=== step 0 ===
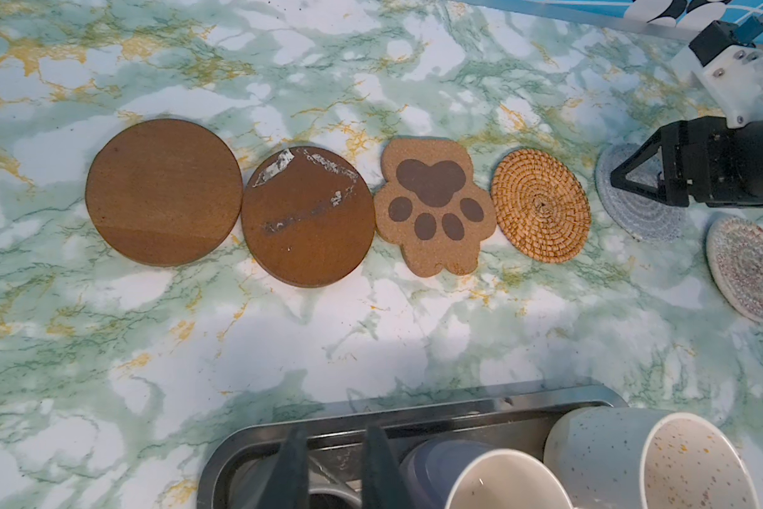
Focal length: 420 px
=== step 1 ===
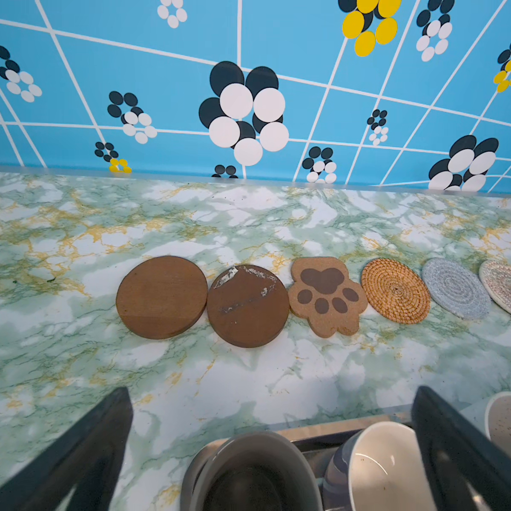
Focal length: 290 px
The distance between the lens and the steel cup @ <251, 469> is 26 cm.
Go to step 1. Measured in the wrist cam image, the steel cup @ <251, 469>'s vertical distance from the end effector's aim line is 21 cm down.
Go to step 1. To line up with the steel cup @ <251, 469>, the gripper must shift left.
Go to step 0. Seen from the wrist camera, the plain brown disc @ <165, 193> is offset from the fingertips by 12 cm left.
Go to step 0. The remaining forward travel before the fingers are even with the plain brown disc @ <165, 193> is 23 cm.
